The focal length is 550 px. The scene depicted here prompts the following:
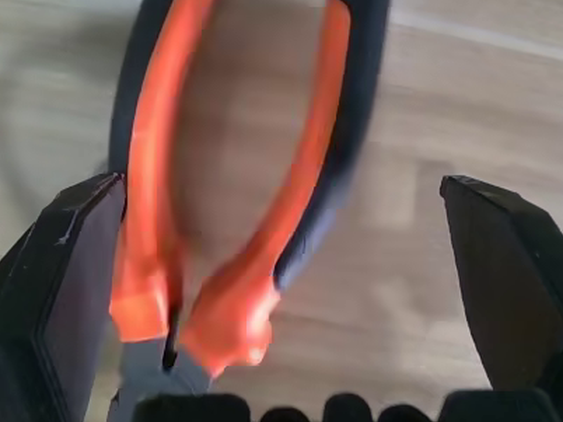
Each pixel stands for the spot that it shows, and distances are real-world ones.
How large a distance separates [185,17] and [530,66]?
0.271ft

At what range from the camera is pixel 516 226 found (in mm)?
99

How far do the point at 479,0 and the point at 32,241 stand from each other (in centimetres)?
11.0

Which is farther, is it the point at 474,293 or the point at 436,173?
the point at 436,173

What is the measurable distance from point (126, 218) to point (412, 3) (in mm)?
83

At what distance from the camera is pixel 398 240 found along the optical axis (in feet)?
0.478

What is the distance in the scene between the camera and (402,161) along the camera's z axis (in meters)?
0.139

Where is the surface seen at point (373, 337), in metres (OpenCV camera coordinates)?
(0.024, 0.033, 0.154)

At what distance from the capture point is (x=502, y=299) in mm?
102

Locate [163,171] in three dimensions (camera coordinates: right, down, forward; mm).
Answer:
(-27, -9, 125)

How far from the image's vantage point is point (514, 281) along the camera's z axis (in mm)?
97

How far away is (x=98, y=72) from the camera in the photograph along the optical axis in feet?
0.414

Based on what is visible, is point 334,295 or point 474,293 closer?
point 474,293

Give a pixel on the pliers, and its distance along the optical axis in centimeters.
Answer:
(157, 147), 12.2 centimeters

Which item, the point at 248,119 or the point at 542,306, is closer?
the point at 542,306

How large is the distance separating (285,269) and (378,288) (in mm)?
33

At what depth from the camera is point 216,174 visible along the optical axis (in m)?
0.136

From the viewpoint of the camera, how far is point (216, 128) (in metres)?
0.133
